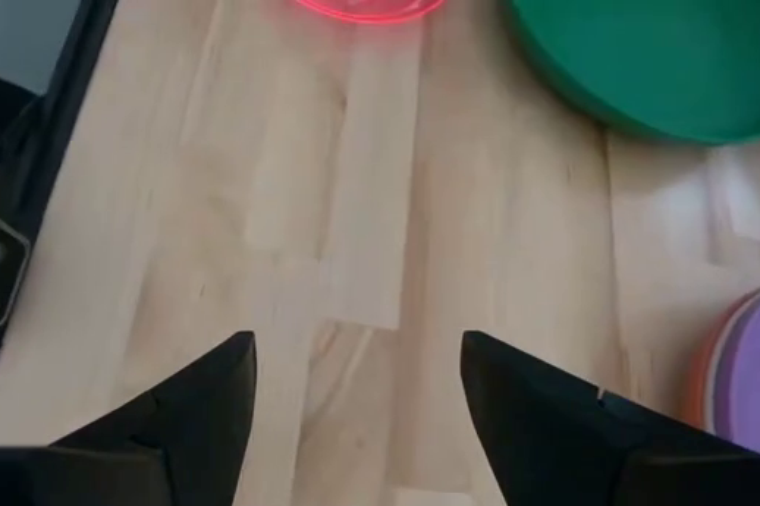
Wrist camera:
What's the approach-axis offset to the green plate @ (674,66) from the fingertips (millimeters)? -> Looks like 290 mm.
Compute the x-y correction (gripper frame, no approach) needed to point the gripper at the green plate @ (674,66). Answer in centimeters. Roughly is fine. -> It's 26 cm right and 7 cm up in the gripper's frame.
